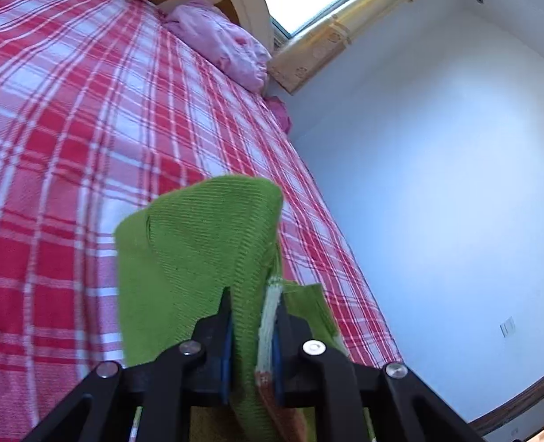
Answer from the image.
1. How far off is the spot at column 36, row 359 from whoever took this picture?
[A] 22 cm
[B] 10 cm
[B] 10 cm
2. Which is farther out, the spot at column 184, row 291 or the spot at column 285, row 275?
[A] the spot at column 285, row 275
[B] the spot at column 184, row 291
[A] the spot at column 285, row 275
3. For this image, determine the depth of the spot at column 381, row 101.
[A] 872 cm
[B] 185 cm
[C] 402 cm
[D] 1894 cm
[B] 185 cm
